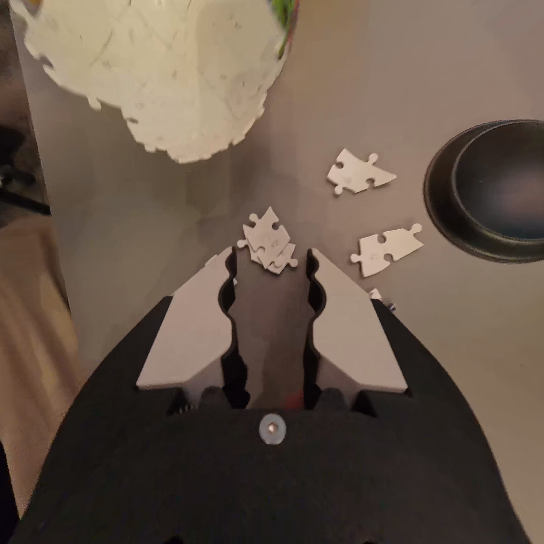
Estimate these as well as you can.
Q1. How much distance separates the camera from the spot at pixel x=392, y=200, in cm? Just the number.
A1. 15.3

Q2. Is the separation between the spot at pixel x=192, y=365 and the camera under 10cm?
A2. Yes

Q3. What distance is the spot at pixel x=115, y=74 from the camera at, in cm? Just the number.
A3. 13.3

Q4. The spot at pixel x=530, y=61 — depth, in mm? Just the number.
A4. 149

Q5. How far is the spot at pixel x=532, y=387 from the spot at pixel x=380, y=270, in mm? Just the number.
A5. 101

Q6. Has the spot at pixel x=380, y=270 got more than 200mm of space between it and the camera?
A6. No

